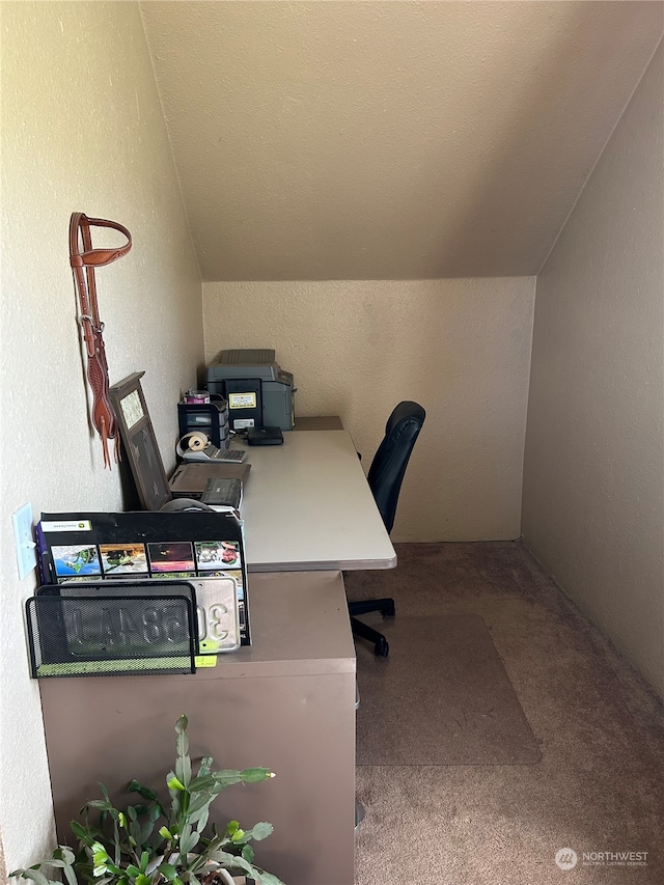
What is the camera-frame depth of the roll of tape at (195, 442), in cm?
227.9
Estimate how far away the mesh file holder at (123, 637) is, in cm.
110.7
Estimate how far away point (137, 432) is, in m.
1.635
